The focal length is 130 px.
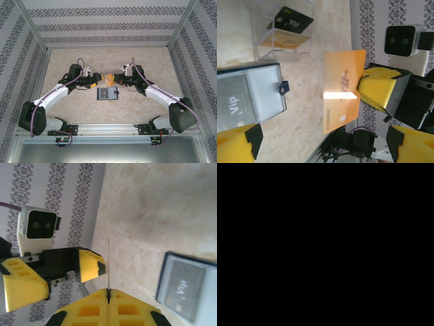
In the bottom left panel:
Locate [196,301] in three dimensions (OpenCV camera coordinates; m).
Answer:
(0.131, 0.083, 0.197)

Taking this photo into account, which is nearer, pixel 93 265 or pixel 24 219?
pixel 24 219

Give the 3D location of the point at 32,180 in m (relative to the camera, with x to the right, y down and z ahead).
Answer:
(-0.346, -0.294, 0.596)

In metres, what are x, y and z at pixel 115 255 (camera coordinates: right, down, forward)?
(0.022, 0.031, 0.454)

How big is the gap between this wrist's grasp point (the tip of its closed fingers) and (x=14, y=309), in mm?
92

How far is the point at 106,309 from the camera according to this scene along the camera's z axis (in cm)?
6.5

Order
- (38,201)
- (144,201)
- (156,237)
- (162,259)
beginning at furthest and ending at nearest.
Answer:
(38,201), (144,201), (156,237), (162,259)

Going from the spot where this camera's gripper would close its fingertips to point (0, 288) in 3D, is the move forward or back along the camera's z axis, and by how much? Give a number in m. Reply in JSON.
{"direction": "forward", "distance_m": 0.031}

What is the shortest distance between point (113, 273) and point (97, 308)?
15.06 inches

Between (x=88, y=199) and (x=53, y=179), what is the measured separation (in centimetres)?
18.9

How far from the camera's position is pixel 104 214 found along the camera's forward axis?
578mm

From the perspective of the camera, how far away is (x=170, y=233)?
0.269 meters

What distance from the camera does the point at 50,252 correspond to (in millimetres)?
209

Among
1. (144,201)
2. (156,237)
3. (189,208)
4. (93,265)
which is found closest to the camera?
(93,265)

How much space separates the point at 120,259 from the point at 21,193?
53.4 cm

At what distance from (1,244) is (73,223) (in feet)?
1.648

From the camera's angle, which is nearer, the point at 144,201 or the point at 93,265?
the point at 93,265

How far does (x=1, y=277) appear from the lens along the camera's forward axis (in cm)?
12.2

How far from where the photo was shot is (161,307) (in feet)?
0.872

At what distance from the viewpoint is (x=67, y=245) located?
28.09 inches

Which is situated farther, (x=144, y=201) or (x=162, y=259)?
(x=144, y=201)

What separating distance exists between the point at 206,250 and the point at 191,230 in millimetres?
43

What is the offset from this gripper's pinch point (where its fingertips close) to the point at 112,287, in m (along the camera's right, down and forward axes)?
(0.012, 0.103, 0.350)

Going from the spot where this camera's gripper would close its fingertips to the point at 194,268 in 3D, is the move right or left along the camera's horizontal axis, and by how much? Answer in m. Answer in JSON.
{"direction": "right", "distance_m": 0.133}

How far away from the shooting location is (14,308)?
0.392ft

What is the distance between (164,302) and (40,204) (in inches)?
25.45

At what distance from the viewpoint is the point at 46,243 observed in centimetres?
21.9
